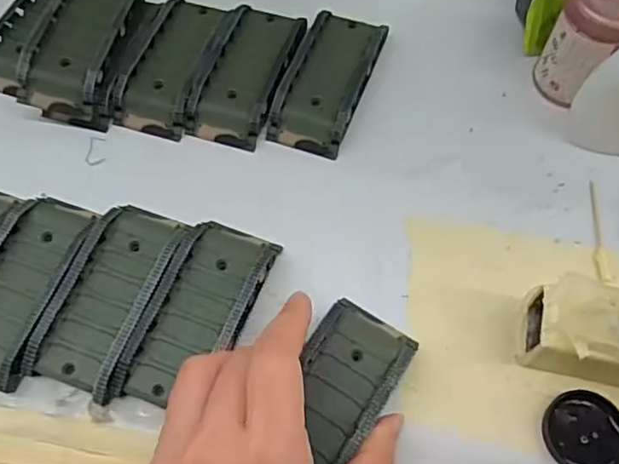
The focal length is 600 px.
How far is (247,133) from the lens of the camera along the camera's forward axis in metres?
0.343

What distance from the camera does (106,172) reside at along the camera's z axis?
338 millimetres

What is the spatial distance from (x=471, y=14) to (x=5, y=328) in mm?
330

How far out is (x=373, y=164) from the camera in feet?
1.109

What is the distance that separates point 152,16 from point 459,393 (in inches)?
11.10

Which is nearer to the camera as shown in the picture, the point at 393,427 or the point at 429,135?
the point at 393,427

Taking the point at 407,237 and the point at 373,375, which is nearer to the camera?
the point at 373,375

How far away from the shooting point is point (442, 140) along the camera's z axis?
13.64 inches

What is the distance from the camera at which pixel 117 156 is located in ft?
1.126

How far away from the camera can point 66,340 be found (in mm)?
284

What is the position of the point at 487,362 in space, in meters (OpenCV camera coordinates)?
(0.085, 0.062, 0.288)

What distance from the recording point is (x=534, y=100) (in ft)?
1.178

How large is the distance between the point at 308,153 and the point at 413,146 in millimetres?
60

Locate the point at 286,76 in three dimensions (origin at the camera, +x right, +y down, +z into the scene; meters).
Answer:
(-0.013, -0.090, 0.347)

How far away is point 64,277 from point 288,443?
0.495ft

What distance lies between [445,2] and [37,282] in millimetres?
302

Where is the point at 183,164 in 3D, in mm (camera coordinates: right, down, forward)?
(-71, -38, 341)

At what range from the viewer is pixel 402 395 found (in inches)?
11.06

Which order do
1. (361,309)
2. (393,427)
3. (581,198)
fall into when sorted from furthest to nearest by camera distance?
(581,198) → (361,309) → (393,427)

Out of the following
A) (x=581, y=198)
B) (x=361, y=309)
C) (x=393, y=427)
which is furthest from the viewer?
(x=581, y=198)

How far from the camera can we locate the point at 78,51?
345 mm

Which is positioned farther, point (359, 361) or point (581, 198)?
point (581, 198)

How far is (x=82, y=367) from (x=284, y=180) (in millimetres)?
141
